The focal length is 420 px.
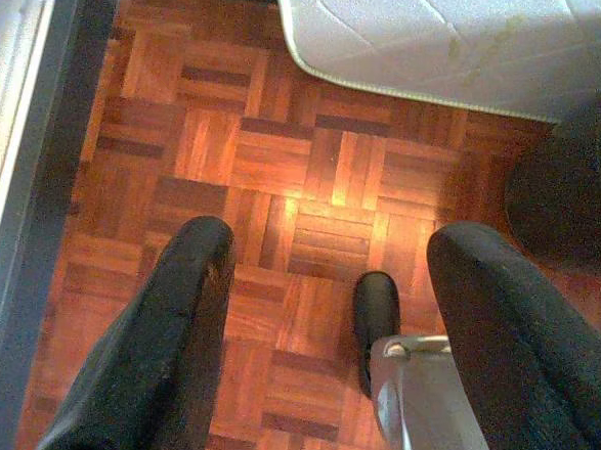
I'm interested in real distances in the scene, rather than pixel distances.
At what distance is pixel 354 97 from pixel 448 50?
207mm

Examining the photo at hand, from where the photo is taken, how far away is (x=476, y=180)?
0.676m

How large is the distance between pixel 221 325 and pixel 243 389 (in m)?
0.629

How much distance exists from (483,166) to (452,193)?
2.74 inches

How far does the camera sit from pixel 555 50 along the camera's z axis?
465mm

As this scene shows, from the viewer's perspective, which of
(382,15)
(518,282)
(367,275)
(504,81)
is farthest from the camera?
(367,275)

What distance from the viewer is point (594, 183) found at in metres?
0.401

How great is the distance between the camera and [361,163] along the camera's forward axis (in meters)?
0.688

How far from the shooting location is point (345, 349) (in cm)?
66.2

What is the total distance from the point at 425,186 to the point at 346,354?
0.301m

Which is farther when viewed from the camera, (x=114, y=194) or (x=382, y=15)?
(x=114, y=194)

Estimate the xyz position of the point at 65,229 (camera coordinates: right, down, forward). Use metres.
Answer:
(-0.405, 0.008, 0.713)

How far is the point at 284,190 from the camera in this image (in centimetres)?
69.0

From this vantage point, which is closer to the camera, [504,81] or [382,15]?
[382,15]

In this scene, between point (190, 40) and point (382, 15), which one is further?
point (190, 40)

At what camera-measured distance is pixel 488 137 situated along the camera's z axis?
67.7 cm

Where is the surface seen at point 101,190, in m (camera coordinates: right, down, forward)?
(-0.343, -0.060, 0.716)

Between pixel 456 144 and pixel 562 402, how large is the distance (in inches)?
26.79

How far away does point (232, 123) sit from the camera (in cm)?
70.4

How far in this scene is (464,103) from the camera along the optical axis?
26.22 inches

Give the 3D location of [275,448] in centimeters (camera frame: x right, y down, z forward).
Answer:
(-3.9, 35.3, 65.7)

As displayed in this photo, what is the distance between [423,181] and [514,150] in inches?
6.19

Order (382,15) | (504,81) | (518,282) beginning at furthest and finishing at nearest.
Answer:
(504,81)
(382,15)
(518,282)
